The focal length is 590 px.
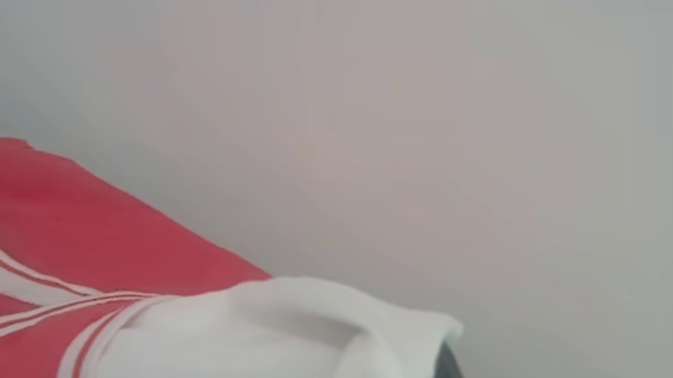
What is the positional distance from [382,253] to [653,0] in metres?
0.25

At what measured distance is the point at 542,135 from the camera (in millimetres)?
379

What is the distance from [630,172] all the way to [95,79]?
0.39 metres

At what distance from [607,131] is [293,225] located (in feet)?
0.78

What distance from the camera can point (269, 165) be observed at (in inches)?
17.99

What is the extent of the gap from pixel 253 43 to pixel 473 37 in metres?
0.15

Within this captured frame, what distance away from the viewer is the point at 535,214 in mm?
405

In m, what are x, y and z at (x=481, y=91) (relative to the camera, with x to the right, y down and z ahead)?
(0.093, -0.062, 0.382)

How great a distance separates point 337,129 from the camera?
0.43 metres

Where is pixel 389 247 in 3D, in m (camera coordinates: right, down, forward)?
(0.041, 0.047, 0.457)

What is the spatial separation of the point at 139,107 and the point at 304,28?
0.15 metres

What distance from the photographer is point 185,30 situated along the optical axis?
0.44 metres

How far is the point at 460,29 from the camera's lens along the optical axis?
14.57 inches

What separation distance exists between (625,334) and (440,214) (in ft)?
0.56

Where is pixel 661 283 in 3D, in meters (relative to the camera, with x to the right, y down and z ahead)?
(0.229, 0.066, 0.393)

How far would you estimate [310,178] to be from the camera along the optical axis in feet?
1.48

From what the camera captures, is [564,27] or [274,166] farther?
[274,166]

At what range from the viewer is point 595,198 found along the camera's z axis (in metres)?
0.38

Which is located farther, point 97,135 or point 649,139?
point 97,135

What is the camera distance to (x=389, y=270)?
46.5 centimetres
